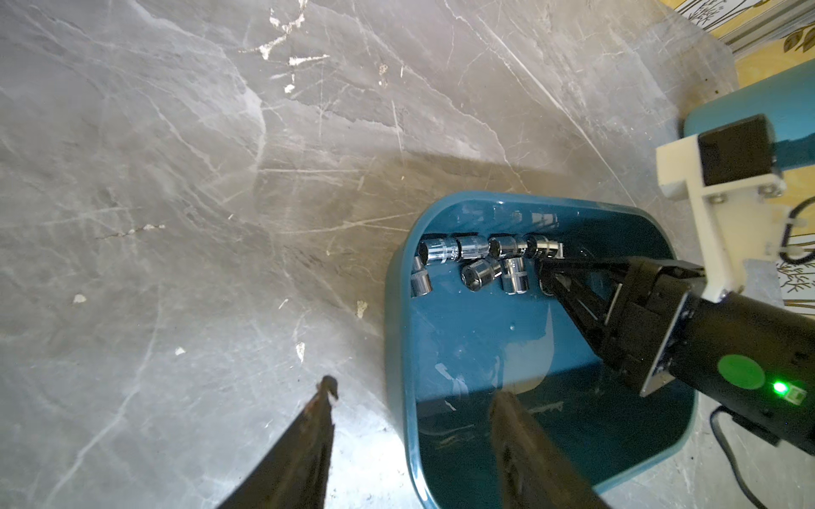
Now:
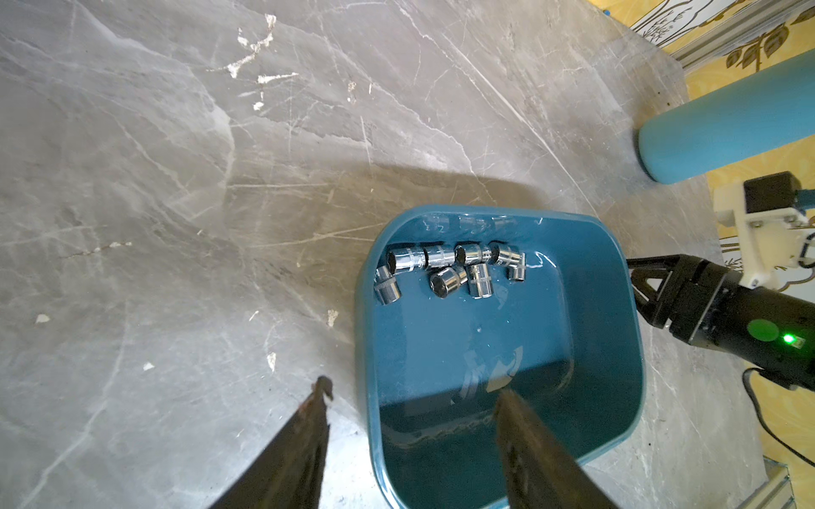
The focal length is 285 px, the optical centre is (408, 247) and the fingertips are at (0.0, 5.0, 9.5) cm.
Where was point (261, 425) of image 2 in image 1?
[289, 416]
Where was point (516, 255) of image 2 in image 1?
[554, 249]
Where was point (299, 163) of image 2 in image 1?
[330, 149]
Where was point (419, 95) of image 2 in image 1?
[451, 79]
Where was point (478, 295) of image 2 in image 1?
[512, 290]
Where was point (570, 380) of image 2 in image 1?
[605, 386]
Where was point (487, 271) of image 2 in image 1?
[523, 266]
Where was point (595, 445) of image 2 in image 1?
[637, 458]
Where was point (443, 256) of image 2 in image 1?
[477, 247]
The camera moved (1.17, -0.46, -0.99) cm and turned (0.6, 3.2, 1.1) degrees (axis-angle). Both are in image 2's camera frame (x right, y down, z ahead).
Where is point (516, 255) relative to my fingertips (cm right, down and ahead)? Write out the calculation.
Same point in image 1: (554, 249)
Lens distortion: small
Without the rotation = (554, 249) rotated by (-0.6, -3.2, -1.1) degrees = (534, 249)
Parallax in x = 534 - 516 = 18 px
Pixels from centre = 534 - 408 = 126 px
Depth = (focal length * move right - pixels from centre * move ahead) / parallax = (285 * 1.17 - 126 * (-0.99)) / 18 = (333.45 - (-124.74)) / 18 = 458.19 / 18 = 25.5 cm
Right of the camera = (x - centre x) * depth / focal length = (516 - 408) * 25.5 / 285 = 9.7 cm
Down from the camera = (y - centre y) * depth / focal length = (255 - 247) * 25.5 / 285 = 0.7 cm
Offset = (right, down, depth) - fingertips = (9.7, 0.7, 25.5) - (0.0, 5.0, 9.5) = (9.7, -4.3, 16.0) cm
Between the fingers? no
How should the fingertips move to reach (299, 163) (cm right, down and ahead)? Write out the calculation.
Same point in image 1: (330, 149)
Lens distortion: small
Without the rotation = (330, 149) rotated by (-0.6, -3.2, -1.1) degrees = (311, 152)
Parallax in x = 311 - 299 = 12 px
Pixels from centre = 311 - 408 = -97 px
Depth = (focal length * move right - pixels from centre * move ahead) / parallax = (285 * 1.17 - (-97) * (-0.99)) / 12 = (333.45 - 96.03) / 12 = 237.42 / 12 = 19.8 cm
Right of the camera ≈ -7.6 cm
Down from the camera ≈ -5.4 cm
Offset = (right, down, depth) - fingertips = (-7.6, -5.4, 19.8) - (0.0, 5.0, 9.5) = (-7.6, -10.4, 10.3) cm
Between the fingers? no
